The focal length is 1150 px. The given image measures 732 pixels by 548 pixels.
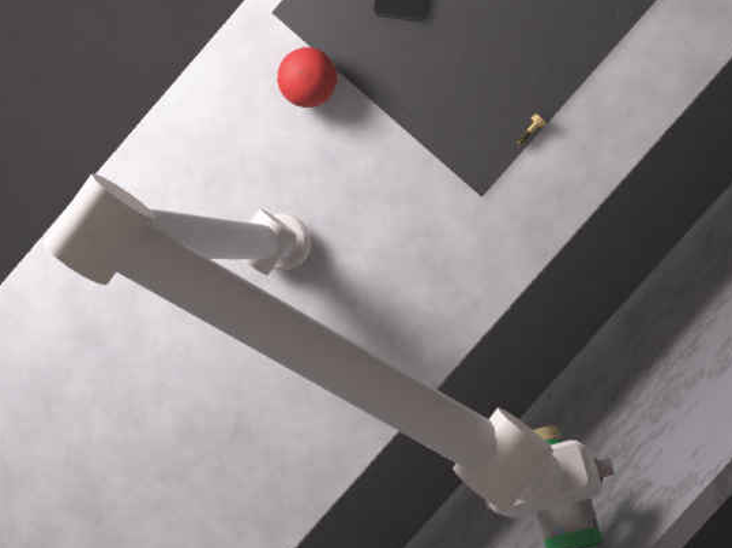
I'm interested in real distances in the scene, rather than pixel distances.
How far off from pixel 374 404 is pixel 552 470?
8.01 inches

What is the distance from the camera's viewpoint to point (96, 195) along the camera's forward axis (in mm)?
797

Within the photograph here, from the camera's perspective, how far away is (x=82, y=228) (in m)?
0.80

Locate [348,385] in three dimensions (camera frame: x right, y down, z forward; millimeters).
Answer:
(-13, 82, 854)

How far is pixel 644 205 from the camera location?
2.32 meters

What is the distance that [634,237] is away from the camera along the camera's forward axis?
232.2 cm

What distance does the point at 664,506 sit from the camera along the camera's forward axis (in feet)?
3.52

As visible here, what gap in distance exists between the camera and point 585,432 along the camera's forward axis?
1659mm

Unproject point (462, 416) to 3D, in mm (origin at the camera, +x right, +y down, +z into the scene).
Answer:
(74, 109, 880)

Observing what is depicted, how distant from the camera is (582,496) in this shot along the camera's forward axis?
1.05 metres

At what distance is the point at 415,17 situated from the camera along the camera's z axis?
4.819 feet

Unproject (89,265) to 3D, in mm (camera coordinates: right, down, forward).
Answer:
(-192, -6, 802)

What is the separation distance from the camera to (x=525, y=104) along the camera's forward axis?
146.5 centimetres
